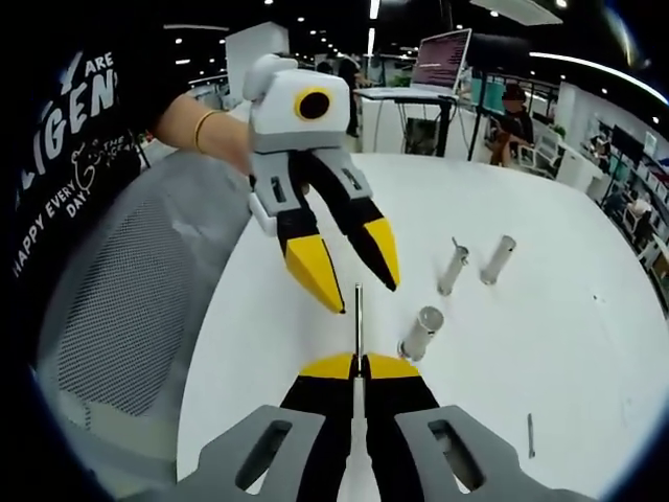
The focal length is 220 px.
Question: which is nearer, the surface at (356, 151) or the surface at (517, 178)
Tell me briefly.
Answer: The surface at (517, 178), by the look of it.

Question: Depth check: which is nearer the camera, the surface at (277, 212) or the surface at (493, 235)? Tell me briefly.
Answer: The surface at (277, 212).

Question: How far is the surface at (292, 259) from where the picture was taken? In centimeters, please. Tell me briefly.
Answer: Approximately 12.4 cm.

